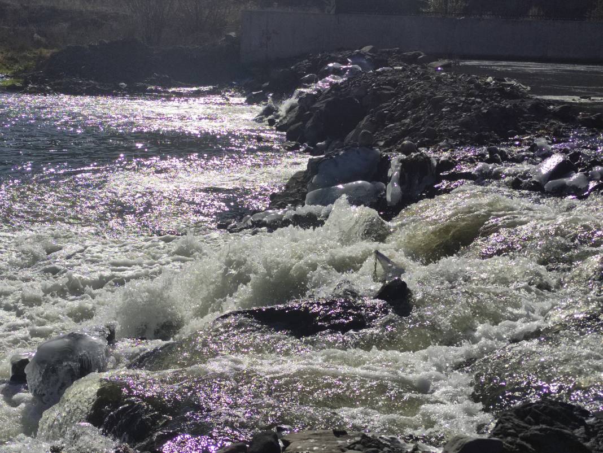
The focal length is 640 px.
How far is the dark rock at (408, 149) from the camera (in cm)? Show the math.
Edge pixels: (399, 148), (417, 148)
Physical size ~ 29.7 cm
Apparent size = 417 - 399 = 18 px
Depth = focal length * physical size / apparent size = 640 * 29.7 / 18 = 1056.0 cm
